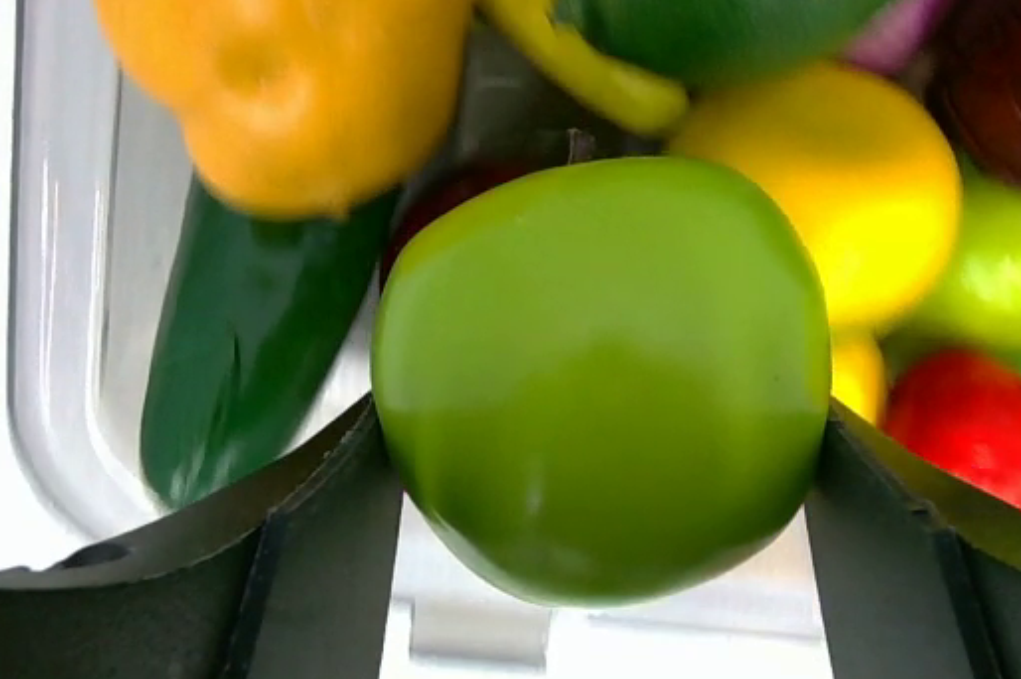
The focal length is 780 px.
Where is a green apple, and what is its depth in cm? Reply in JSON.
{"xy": [602, 328], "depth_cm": 10.6}
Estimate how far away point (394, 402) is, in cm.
11.6
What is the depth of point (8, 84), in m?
0.148
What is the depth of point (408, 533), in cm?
12.5
